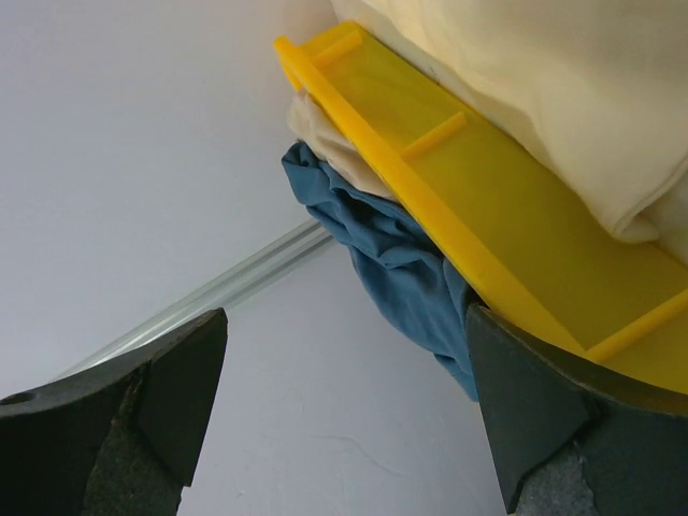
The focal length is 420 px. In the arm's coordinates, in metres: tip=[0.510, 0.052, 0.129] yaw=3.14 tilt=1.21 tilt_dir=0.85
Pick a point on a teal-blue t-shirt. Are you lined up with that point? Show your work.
Teal-blue t-shirt: at (403, 274)
Where the gripper would land, going straight down: (614, 158)
Offset right in the image ≈ 0.014 m (as if seen from straight overhead; perspective puts the point's pixel left of the landing spot)
Offset up in the image ≈ -0.092 m
Image right, in the arm's axes = (cos(yaw), sin(yaw)) = (cos(3.14), sin(3.14)) = (-1.000, 0.002)
Image up, in the arm's axes = (-sin(yaw), cos(yaw)) = (-0.002, -1.000)
Move = offset right × image right + offset up × image up = 0.014 × (-1.000, 0.002) + (-0.092) × (-0.002, -1.000) = (-0.014, 0.092) m
Goal = tip + move = (0.510, 0.052) + (-0.014, 0.092) = (0.496, 0.144) m
Distance to move = √((-0.014)² + 0.092²) = 0.093 m
Lined up (within 0.02 m)? 0.093 ≥ 0.02, so no
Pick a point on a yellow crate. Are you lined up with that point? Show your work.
Yellow crate: at (516, 204)
Where the gripper would land, going straight down: (614, 158)
Offset right in the image ≈ 0.002 m
Offset up in the image ≈ -0.028 m
Image right, in the arm's axes = (cos(yaw), sin(yaw)) = (cos(3.14), sin(3.14)) = (-1.000, 0.002)
Image up, in the arm's axes = (-sin(yaw), cos(yaw)) = (-0.002, -1.000)
Move = offset right × image right + offset up × image up = 0.002 × (-1.000, 0.002) + (-0.028) × (-0.002, -1.000) = (-0.002, 0.028) m
Goal = tip + move = (0.510, 0.052) + (-0.002, 0.028) = (0.508, 0.080) m
Distance to move = √((-0.002)² + 0.028²) = 0.028 m
Lined up (within 0.02 m)? 0.028 ≥ 0.02, so no
